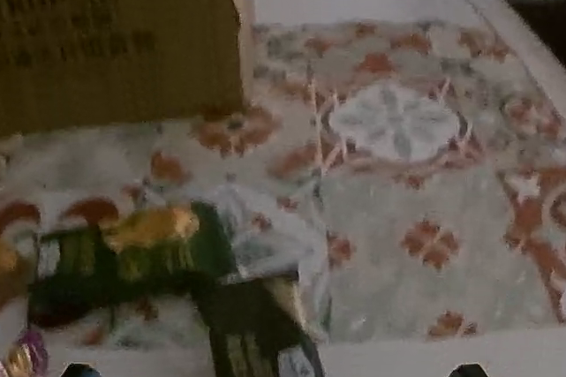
The green packet at (165,247) lies at roughly 0.221 m from the camera.
The actual length of the green packet at (165,247) is close to 0.088 m.
